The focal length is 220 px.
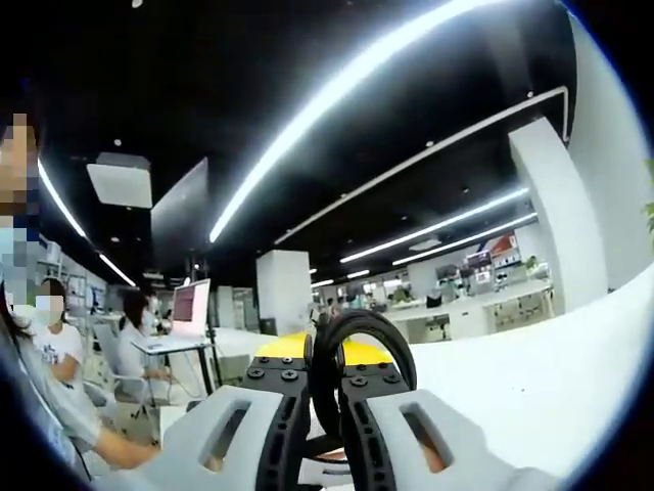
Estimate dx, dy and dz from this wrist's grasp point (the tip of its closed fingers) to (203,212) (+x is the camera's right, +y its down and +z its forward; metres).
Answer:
(-0.460, -0.175, 0.576)

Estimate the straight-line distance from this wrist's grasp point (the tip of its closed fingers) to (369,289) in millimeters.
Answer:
4845

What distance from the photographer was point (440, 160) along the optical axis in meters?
2.752

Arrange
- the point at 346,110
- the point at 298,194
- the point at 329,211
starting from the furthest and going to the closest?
the point at 329,211, the point at 298,194, the point at 346,110

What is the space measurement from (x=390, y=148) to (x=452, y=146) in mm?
947

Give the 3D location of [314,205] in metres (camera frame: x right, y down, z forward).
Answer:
(-0.197, -0.694, 3.767)

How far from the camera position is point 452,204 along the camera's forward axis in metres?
3.828

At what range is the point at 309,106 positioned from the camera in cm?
162.9

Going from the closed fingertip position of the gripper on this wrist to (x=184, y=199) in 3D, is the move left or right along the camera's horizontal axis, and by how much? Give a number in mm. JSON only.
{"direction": "left", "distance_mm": 615}

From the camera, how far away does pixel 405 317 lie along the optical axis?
2.605m

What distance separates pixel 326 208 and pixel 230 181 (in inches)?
67.58

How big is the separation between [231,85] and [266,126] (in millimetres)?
647

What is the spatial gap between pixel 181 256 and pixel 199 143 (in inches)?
78.72

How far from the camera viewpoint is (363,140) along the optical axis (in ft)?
8.078

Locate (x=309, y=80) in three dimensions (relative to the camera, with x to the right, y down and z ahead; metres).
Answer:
(-0.151, -1.518, 1.576)

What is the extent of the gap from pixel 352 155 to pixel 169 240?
2478 millimetres

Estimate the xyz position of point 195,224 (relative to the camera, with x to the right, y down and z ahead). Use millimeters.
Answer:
(-502, -78, 729)

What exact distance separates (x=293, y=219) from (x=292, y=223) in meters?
0.146

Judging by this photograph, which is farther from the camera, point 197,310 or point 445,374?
point 197,310

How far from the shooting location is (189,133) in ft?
6.188

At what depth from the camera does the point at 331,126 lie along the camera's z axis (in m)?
2.236

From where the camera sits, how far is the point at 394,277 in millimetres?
4842

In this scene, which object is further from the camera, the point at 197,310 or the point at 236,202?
the point at 236,202

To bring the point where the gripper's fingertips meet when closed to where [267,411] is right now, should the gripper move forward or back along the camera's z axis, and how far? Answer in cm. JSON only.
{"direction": "back", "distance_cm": 7.6}

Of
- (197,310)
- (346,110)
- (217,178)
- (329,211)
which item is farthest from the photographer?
(329,211)

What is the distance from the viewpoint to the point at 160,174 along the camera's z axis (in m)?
2.305

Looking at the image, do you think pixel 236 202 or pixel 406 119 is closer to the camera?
pixel 406 119
